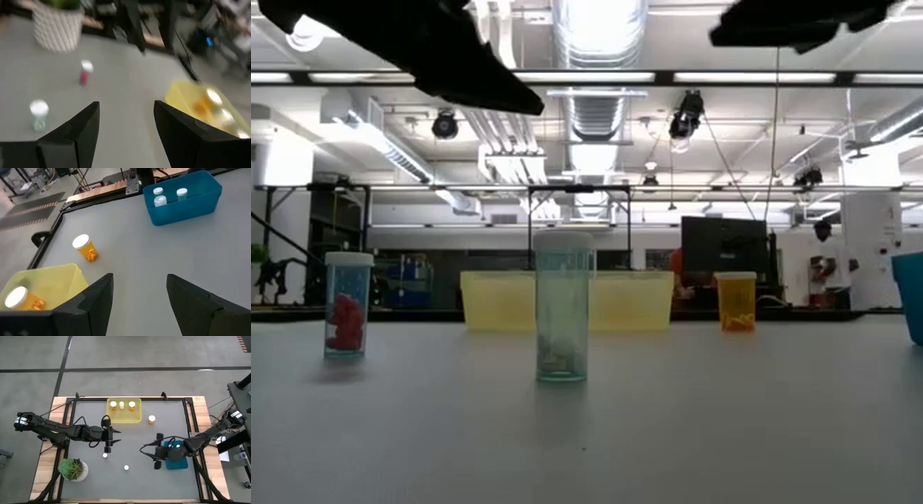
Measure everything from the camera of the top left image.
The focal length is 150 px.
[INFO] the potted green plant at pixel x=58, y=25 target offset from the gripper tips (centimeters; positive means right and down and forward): (-15.9, -5.7, 32.3)
